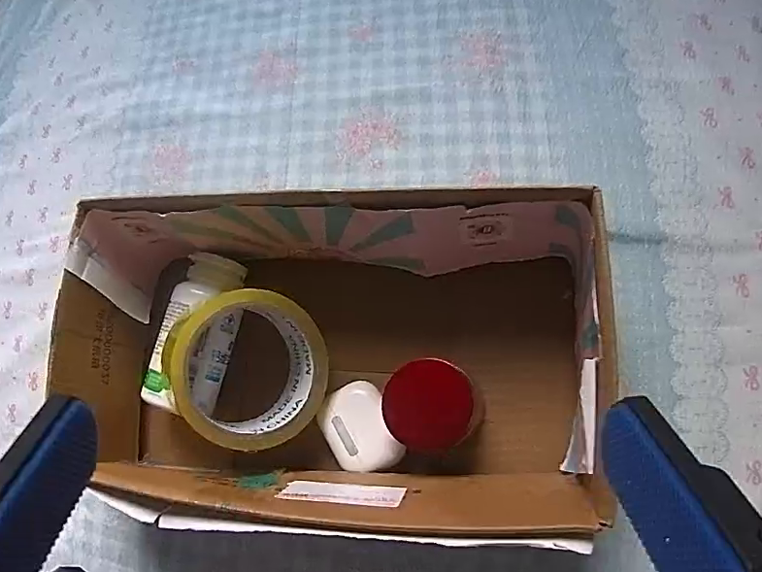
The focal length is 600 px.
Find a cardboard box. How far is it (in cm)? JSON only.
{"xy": [487, 281], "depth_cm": 36.7}
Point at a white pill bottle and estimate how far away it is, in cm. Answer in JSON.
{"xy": [212, 276], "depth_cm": 37.9}
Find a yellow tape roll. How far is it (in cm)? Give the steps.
Position in the image: (298, 403)
Edge pixels: (225, 292), (271, 447)
Apparent size = √((271 − 225)² + (447 − 292)²) = 162 px
Physical size ≈ 9.4 cm
Depth = focal length × physical size / apparent size = 600 × 9.4 / 162 = 34.8 cm
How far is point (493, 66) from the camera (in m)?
0.42
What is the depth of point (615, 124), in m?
0.38
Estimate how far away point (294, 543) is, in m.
0.34
